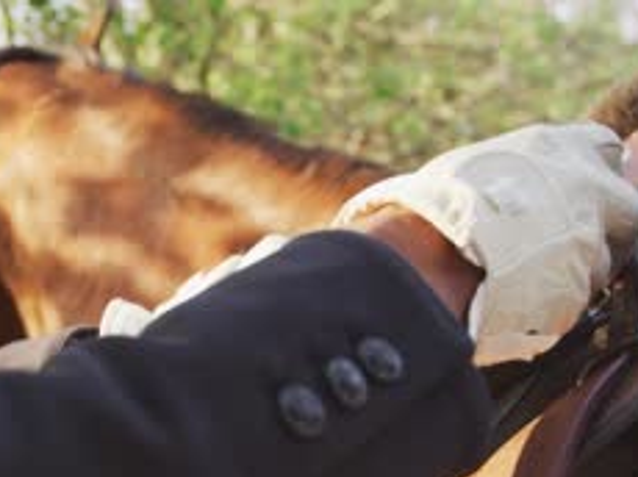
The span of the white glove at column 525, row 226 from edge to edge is 116 millimetres.
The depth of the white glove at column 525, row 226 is 895 millimetres.
